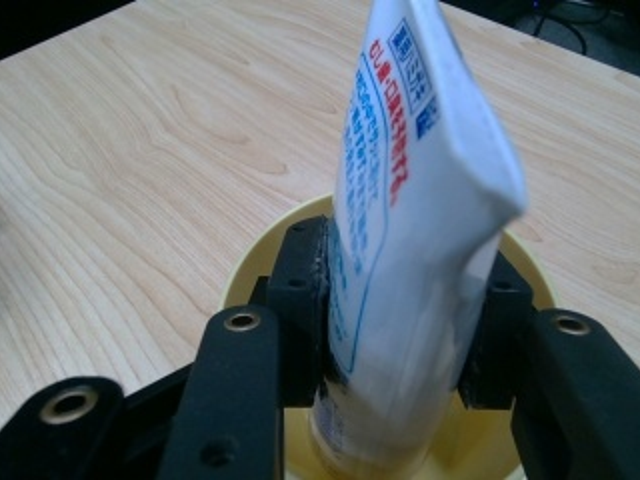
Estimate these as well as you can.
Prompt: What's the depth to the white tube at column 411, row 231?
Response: About 5.8 cm.

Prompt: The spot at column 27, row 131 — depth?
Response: About 33.0 cm.

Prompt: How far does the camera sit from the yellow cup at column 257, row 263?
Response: About 10.4 cm.

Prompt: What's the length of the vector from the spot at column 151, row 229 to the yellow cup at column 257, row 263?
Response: About 18.0 cm.

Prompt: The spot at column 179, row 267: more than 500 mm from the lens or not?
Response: No.

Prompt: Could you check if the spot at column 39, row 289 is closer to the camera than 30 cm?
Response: Yes.

